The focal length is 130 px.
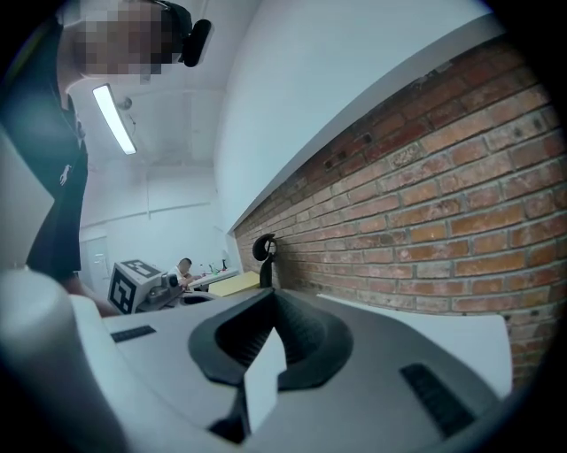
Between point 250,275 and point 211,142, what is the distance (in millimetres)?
2331

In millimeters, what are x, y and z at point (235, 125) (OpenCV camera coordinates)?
(-411, -931, 1036)

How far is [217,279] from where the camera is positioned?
175.4 centimetres

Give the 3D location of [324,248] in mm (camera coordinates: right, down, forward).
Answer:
(219, 109, 632)

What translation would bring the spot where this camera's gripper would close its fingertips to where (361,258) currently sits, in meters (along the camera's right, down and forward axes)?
(0.325, 0.076, 0.366)

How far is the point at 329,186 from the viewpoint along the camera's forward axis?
55.1 cm

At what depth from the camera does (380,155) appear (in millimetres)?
345

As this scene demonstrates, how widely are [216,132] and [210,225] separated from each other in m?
1.632

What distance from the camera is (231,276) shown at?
6.321 feet

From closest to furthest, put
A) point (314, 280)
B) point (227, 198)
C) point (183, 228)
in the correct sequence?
point (314, 280), point (227, 198), point (183, 228)

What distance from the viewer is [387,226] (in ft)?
1.222

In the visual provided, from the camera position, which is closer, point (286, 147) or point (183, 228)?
point (286, 147)

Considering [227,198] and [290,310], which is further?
[227,198]

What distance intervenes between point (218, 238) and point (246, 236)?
906 millimetres

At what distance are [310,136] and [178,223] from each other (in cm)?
250.2

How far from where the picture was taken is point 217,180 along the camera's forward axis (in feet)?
7.347

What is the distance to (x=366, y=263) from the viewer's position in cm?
45.5

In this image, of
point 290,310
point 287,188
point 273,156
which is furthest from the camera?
point 287,188

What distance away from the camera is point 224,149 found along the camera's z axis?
4.889ft

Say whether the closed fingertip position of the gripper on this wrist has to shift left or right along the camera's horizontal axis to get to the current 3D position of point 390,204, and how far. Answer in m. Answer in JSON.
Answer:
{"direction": "right", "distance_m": 0.358}

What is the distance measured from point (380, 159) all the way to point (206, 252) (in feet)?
8.266

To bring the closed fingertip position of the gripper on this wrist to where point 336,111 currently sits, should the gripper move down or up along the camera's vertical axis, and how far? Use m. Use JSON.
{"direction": "up", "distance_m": 0.385}

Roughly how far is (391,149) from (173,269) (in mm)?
2453

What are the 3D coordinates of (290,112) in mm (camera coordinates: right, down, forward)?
(42, -467, 457)

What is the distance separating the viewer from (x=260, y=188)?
31.77 inches

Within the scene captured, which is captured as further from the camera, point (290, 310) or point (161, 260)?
point (161, 260)

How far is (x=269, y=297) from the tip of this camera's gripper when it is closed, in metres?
0.008
